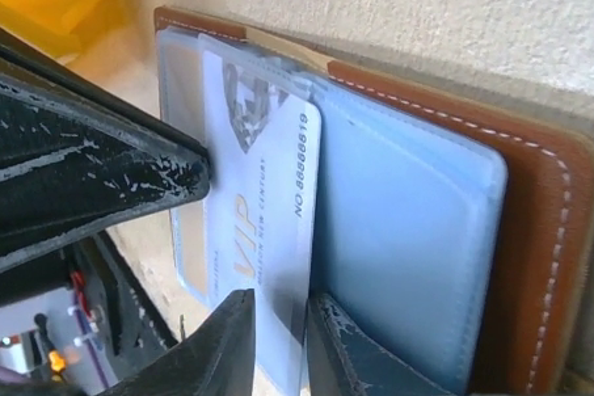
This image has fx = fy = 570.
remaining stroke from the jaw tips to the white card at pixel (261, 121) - 24 millimetres
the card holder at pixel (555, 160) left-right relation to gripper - right
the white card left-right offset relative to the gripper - 4 millimetres to the left
